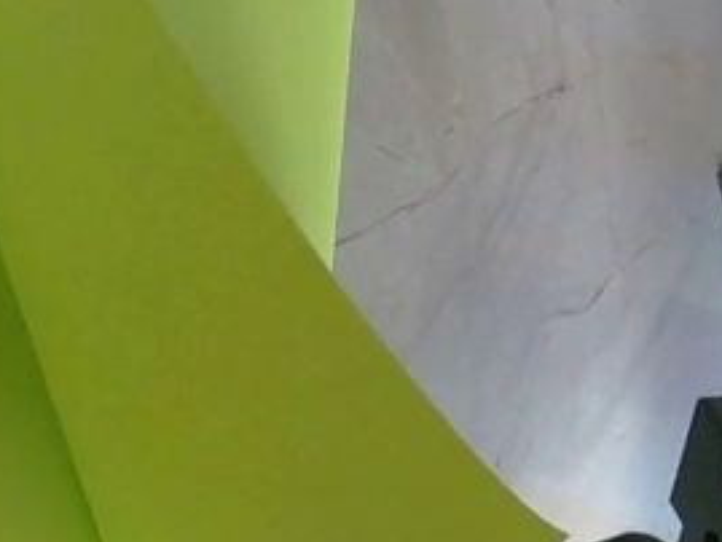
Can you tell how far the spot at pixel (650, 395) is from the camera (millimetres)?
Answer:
roughly 271 millimeters
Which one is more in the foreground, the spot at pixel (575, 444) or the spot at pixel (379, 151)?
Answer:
the spot at pixel (379, 151)
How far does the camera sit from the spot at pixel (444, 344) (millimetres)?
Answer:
roughly 174 millimeters
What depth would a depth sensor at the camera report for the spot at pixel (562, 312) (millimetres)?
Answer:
roughly 210 millimeters
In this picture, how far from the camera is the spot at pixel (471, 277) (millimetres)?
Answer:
roughly 175 millimeters
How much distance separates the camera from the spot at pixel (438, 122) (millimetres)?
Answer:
roughly 156 millimeters
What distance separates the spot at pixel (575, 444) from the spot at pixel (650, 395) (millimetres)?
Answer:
roughly 45 millimeters
